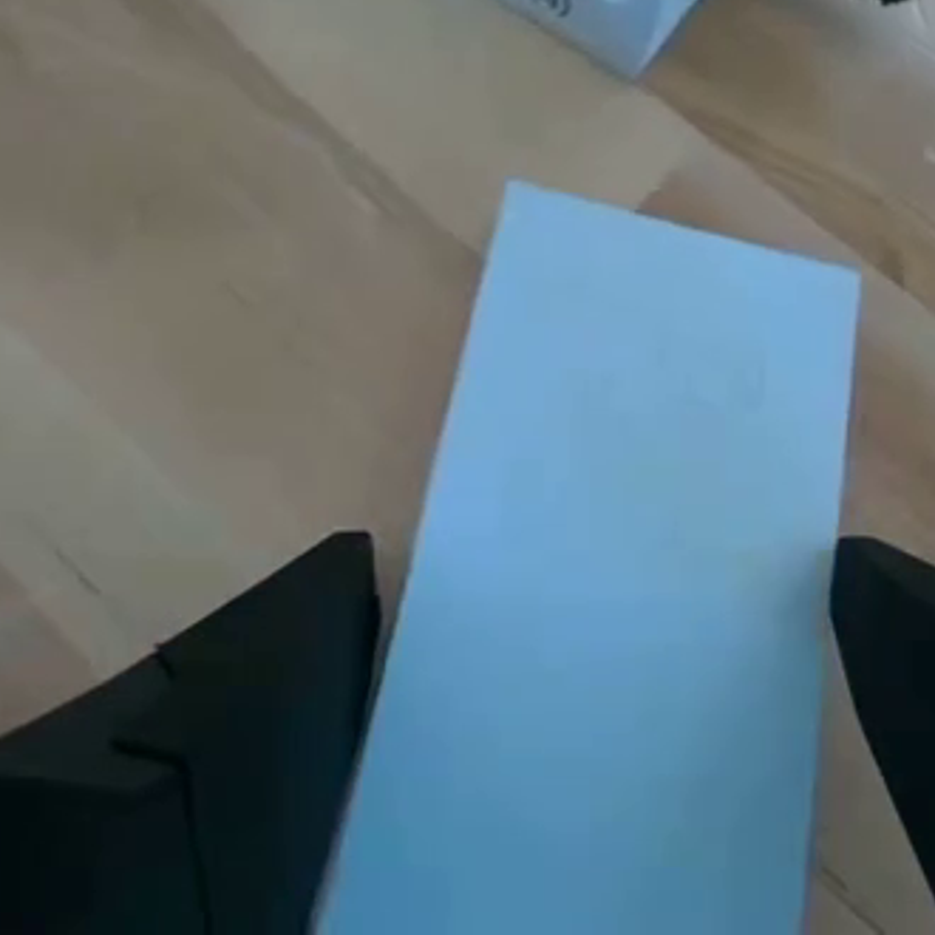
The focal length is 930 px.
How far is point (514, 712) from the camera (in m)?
0.103
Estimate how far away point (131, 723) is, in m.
0.062
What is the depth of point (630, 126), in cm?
13.9
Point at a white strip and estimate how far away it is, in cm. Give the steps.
Position in the image: (585, 791)
Opposite edges: (415, 556), (827, 659)
Span in the image = sqrt((827 - 415)^2 + (659 - 556)^2) = 425 px
Physical span: about 5.0 cm
Distance = focal length * physical span / span in the image = 930 * 5.0 / 425 = 10.9 cm
